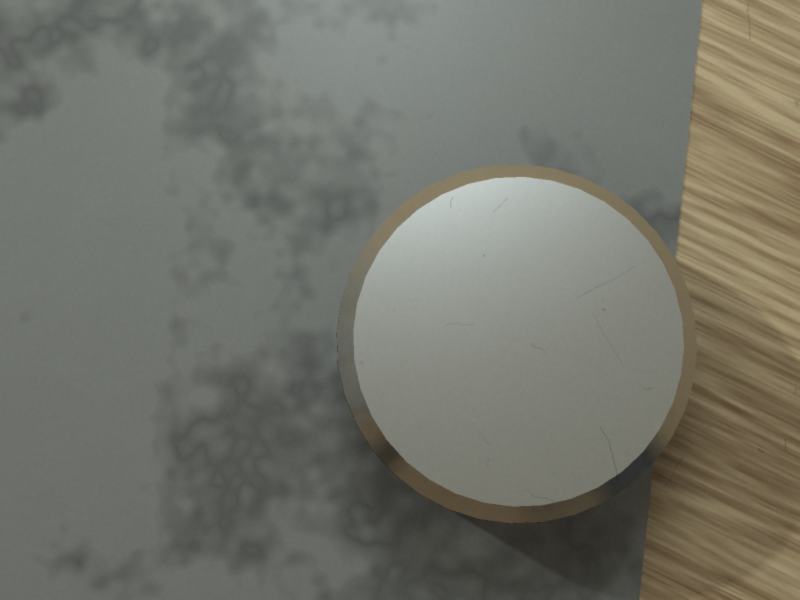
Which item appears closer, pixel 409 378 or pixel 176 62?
pixel 409 378

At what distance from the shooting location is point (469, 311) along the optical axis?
288mm

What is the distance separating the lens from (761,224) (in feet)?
1.071

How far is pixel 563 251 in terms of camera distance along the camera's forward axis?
28.9cm

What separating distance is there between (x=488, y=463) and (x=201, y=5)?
0.147 meters

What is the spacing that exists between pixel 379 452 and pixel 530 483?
3.6 centimetres

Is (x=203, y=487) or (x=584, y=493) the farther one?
(x=203, y=487)

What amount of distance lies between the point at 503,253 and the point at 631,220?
1.23 inches

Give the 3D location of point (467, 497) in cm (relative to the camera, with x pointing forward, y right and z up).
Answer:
(28.2, 1.5, -4.5)

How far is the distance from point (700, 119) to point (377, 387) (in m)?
0.118

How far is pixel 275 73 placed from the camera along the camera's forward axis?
1.084 feet

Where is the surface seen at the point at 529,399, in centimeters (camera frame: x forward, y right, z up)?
(28.5, 3.0, -2.3)

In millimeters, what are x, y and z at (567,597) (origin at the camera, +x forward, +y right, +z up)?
(314, 43, -76)

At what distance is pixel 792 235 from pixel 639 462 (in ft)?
0.275

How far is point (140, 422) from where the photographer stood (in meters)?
0.319

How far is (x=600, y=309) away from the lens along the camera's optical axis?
11.33 inches

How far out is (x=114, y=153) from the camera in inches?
12.90

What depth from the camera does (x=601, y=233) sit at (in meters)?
0.290

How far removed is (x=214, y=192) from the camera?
326mm

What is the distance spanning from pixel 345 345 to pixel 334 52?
8.8 cm

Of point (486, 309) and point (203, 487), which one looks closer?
point (486, 309)
